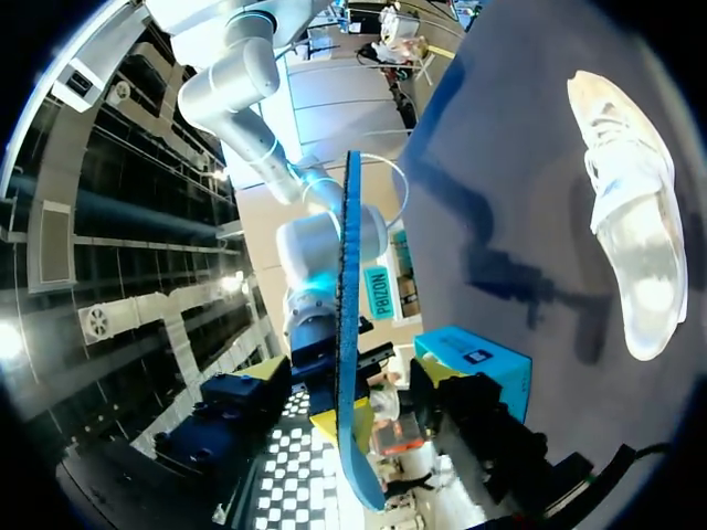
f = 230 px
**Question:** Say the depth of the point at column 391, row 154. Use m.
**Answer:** 2.082 m

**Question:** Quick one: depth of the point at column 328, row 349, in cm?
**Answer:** 22.6 cm

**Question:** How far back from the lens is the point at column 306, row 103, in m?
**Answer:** 1.961 m

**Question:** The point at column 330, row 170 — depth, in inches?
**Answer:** 79.7 in

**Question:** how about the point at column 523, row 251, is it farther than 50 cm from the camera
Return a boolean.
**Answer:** false

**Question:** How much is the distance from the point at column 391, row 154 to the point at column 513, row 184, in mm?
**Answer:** 2032 mm

